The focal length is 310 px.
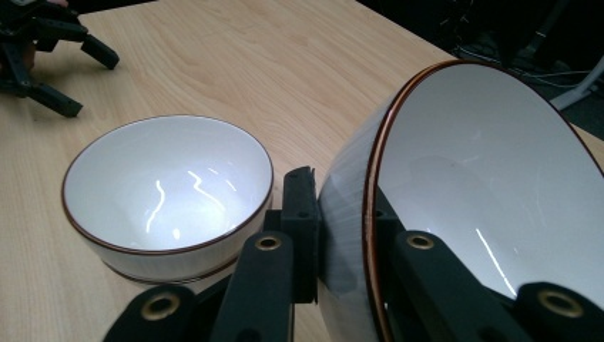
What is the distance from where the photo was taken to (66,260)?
0.24m

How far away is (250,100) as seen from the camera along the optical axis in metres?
0.37

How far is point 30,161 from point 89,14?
0.30 m

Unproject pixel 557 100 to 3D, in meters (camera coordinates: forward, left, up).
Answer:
(1.427, -1.191, 0.326)

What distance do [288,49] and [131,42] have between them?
0.22 m

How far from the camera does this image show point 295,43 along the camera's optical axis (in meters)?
0.46

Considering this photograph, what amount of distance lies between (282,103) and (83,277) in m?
0.26

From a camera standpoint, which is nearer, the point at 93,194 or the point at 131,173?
the point at 93,194

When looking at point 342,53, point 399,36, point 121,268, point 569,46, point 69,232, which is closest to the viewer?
point 121,268

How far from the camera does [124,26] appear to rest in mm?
464

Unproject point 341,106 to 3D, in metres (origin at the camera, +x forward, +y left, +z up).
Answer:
(0.377, -0.048, 0.078)

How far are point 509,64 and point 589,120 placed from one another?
0.52 meters

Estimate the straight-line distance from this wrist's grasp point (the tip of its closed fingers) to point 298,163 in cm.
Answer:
20.3

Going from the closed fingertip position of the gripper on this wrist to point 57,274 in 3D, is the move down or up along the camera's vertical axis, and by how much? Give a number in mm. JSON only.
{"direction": "down", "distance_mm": 71}

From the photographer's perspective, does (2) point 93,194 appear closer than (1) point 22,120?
Yes

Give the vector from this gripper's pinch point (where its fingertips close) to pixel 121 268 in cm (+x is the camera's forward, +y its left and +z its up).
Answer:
(4.8, 10.2, -4.4)

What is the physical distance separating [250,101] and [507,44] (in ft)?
6.26

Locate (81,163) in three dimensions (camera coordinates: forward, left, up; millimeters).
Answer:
(177, 127, 4)

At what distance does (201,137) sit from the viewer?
0.21 metres

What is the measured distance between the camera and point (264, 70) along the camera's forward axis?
1.358 ft

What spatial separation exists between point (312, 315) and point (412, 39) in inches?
17.81

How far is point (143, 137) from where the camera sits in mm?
206

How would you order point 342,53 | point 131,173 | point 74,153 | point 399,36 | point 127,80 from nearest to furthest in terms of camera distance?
point 131,173, point 74,153, point 127,80, point 342,53, point 399,36

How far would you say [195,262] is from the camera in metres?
0.16

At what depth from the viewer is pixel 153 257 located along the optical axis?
14.7 cm

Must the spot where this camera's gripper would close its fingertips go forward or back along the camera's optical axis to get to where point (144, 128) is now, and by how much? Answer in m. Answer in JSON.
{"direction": "forward", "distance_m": 0.097}

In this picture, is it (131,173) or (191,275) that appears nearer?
(191,275)
